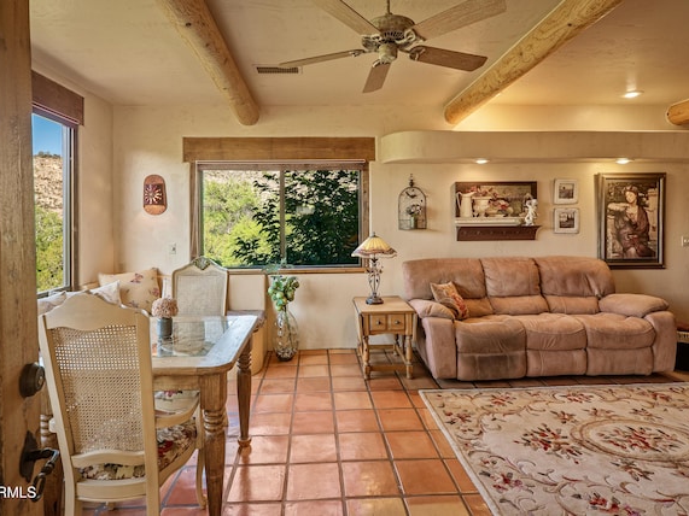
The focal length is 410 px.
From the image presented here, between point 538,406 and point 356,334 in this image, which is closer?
point 538,406

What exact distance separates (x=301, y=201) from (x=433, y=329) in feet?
6.76

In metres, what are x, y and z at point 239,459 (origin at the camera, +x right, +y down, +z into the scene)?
(-0.63, 1.20, 2.40)

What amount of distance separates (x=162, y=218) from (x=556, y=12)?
13.0ft

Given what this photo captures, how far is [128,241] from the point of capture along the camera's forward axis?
14.4ft

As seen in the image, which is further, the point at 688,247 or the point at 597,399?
the point at 688,247

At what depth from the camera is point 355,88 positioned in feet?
13.0

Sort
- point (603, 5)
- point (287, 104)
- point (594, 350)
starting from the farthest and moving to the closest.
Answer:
point (287, 104) → point (594, 350) → point (603, 5)

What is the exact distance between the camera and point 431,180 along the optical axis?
455 centimetres

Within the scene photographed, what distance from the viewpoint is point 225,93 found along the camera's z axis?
3.42 meters

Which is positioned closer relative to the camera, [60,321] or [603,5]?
[60,321]

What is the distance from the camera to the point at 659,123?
15.3ft

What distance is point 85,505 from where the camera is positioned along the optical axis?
6.49 feet

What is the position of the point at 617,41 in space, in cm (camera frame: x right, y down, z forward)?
(202, -160, 305)

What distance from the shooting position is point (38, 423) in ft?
3.08

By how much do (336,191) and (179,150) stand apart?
1767 mm

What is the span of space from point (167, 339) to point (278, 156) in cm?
278

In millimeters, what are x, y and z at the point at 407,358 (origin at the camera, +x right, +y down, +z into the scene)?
(568, 914, 3690)

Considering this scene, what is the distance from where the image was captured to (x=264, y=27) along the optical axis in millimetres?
2748

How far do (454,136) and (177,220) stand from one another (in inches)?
121

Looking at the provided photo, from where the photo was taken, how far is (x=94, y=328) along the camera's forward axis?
53.8 inches

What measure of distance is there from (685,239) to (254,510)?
17.5ft

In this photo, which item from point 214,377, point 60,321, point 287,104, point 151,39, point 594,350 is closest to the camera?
point 60,321
